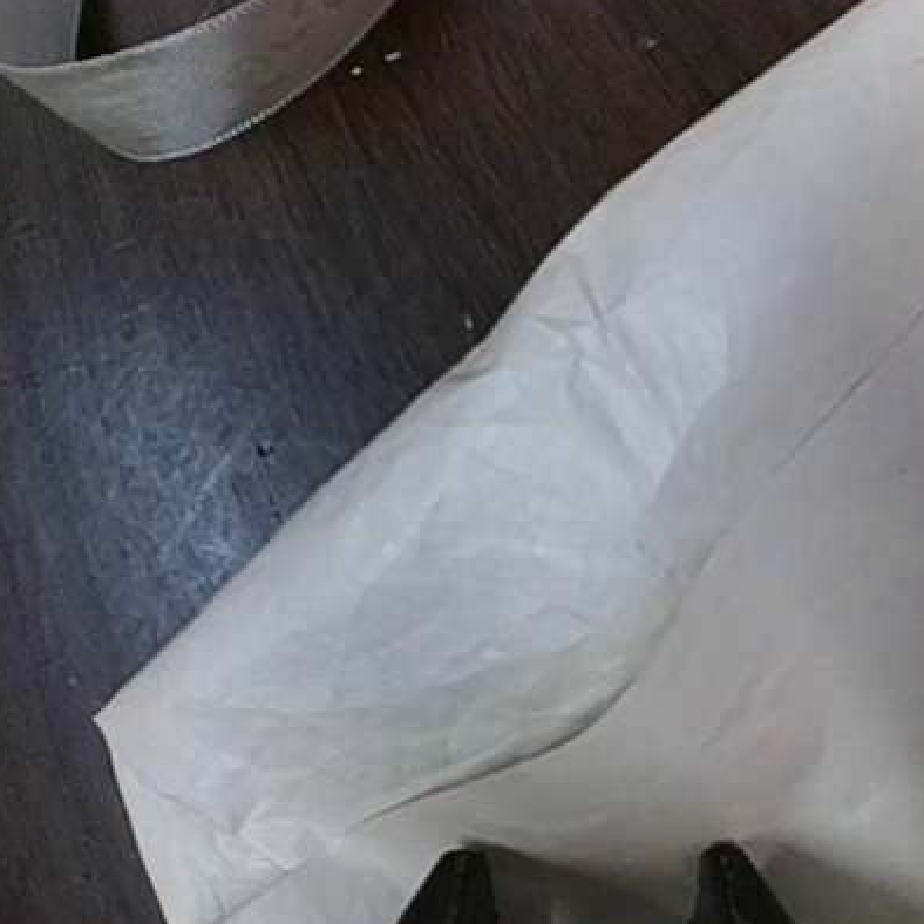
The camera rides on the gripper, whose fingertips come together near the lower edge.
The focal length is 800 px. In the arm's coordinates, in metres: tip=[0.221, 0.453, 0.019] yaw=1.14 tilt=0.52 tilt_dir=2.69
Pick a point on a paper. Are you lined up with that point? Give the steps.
Paper: pixel (847, 528)
Spot straight below the gripper: (594, 885)
Error right in the picture: about 0.028 m
Error up in the picture: about 0.045 m
Picture right, in the arm's axes = (cos(yaw), sin(yaw)) = (cos(1.14), sin(1.14)) = (0.418, 0.909)
Picture up, in the arm's axes = (-sin(yaw), cos(yaw)) = (-0.909, 0.418)
Move = error right * picture right + error up * picture up = 0.028 * (0.418, 0.909) + 0.045 * (-0.909, 0.418) = (-0.029, 0.044) m
Goal = tip + move = (0.221, 0.453) + (-0.029, 0.044) = (0.192, 0.497) m
Length of the move = sqrt((-0.029)^2 + 0.044^2) = 0.053 m
Lined up (within 0.02 m)? 0.053 >= 0.02, so no
